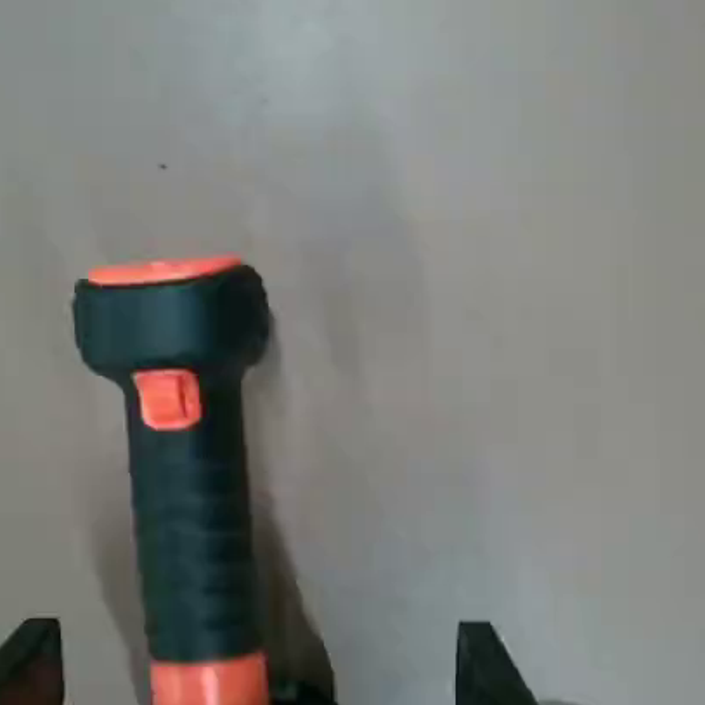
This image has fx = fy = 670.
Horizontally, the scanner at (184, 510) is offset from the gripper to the left.
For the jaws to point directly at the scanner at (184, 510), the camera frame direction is up.
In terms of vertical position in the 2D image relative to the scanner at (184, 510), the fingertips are further down.
